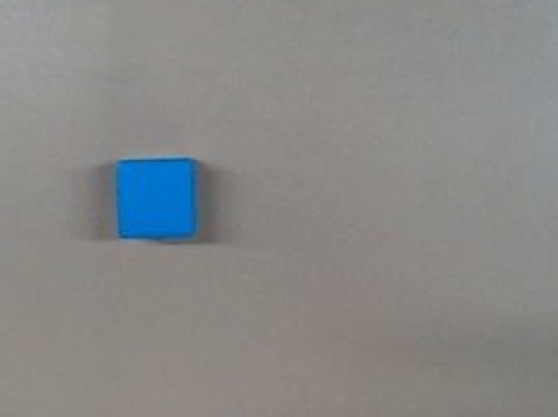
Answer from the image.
width (the blue cube at pixel [156, 189]): 0.051 metres
the blue cube at pixel [156, 189] camera range: 0.515 metres
